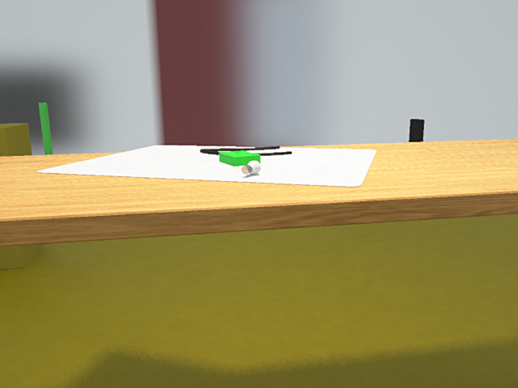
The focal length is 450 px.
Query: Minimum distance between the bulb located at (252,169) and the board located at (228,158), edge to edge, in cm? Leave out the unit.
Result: 7.3
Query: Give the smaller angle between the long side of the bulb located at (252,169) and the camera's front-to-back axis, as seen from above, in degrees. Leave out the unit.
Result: 33
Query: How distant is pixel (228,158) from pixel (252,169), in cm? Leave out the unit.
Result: 11.8
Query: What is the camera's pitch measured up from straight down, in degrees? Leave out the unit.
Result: 77
